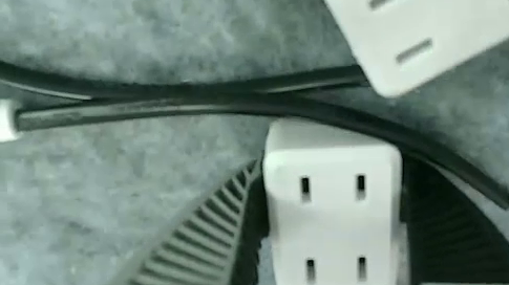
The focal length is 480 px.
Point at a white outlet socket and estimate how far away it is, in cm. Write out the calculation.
Location: (333, 241)
Edges: (270, 220), (399, 226)
Size in the image = √((399 - 270)² + (226 - 220)²) = 129 px
Actual size ≈ 3.0 cm
Depth = focal length × actual size / size in the image = 480 × 3.0 / 129 = 11.2 cm
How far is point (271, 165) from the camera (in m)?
0.103
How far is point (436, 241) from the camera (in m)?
0.090
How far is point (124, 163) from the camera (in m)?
0.126
